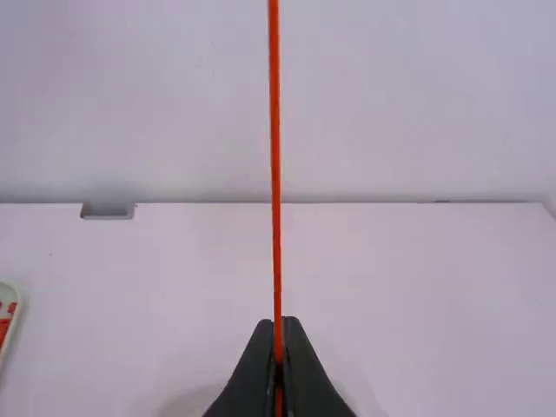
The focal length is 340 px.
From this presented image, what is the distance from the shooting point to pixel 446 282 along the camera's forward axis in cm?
47.9

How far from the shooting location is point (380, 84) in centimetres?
44.8

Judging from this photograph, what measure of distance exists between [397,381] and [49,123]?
0.487 metres

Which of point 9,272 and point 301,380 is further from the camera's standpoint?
point 9,272

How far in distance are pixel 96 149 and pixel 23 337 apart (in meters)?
0.225

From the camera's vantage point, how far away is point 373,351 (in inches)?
15.10

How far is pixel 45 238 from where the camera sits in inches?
15.96

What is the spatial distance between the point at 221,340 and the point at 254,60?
0.315 meters

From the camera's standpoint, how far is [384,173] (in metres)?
0.560

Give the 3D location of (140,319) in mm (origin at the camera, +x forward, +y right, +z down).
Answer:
(359, -147, 113)

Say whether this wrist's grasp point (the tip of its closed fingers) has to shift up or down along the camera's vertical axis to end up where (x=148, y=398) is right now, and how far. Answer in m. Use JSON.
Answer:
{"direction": "down", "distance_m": 0.135}

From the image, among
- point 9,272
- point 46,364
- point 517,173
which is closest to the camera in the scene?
point 46,364

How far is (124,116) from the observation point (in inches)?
15.98

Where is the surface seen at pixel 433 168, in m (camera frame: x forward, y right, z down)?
(0.577, 0.262, -0.074)

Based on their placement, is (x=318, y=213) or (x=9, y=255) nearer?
(x=9, y=255)

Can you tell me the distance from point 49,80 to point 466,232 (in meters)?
0.624

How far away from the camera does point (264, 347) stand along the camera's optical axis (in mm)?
74

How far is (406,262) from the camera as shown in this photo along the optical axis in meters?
0.492

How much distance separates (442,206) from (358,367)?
36.7 cm

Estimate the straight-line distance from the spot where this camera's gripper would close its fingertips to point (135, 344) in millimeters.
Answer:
300

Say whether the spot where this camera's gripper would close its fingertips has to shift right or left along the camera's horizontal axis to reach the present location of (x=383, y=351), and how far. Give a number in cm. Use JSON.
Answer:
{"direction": "right", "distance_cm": 11.8}

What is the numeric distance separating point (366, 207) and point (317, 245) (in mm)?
134

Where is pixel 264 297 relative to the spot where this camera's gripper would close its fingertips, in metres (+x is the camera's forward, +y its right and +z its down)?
(0.312, -0.018, 0.067)

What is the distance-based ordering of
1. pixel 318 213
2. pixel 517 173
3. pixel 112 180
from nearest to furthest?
pixel 112 180
pixel 318 213
pixel 517 173

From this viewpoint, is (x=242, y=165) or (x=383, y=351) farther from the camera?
(x=242, y=165)

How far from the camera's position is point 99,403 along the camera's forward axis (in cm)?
29.8

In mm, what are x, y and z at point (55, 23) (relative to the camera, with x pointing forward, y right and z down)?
(327, -217, -184)
